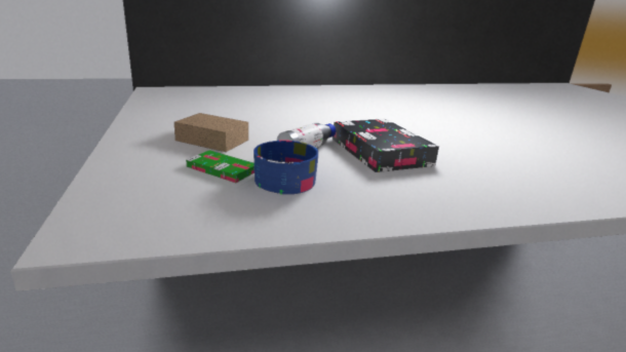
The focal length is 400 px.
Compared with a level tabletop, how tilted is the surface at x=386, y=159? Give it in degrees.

90

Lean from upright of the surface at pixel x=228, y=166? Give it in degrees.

89

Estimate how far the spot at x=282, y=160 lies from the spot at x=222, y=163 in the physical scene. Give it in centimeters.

10.4

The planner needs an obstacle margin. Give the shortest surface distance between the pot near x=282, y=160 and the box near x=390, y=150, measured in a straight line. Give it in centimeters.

11.2

